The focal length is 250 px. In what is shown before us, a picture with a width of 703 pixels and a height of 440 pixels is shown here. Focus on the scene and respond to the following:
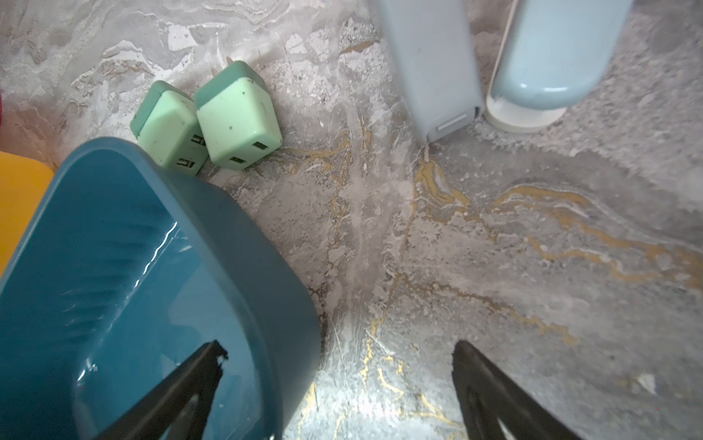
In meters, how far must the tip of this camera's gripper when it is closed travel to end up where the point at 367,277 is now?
0.04

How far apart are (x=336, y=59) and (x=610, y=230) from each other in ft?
0.49

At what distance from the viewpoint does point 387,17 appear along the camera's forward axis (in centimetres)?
8.3

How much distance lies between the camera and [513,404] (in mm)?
67

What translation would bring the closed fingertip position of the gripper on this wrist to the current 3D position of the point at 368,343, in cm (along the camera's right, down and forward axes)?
(1.5, 1.1, 3.5)

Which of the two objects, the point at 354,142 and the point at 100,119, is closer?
the point at 354,142

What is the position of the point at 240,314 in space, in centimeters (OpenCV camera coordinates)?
(-3.1, 2.8, 7.8)

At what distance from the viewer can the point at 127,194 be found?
0.468ft

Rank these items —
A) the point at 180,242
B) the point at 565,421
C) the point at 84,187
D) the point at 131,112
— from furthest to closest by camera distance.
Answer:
the point at 131,112 > the point at 180,242 > the point at 84,187 > the point at 565,421

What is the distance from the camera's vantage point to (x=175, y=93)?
0.16 meters

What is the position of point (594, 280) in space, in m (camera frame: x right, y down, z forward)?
(0.104, 0.024, 0.099)

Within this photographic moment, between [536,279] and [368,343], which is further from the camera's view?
[368,343]

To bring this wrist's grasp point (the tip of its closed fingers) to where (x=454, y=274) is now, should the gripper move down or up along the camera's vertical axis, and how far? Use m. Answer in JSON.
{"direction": "up", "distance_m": 0.025}

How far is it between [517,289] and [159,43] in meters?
0.30

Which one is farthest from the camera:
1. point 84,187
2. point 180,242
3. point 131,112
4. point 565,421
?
point 131,112

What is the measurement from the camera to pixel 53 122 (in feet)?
0.85

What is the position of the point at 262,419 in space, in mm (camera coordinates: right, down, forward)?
(-23, 57, 75)

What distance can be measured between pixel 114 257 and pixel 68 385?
12.5 cm

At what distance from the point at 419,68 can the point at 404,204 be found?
5.9cm

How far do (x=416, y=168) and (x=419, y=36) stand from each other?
5.5 centimetres

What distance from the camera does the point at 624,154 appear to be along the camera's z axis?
0.10m

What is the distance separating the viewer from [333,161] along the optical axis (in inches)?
5.61

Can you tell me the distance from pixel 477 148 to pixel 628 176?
0.181 ft

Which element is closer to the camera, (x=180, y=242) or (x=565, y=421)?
(x=565, y=421)

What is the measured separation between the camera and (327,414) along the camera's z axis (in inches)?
5.33

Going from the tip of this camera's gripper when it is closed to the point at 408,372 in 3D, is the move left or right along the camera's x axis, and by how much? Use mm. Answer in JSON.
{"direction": "right", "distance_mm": 34}

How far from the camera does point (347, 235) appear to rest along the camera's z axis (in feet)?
0.45
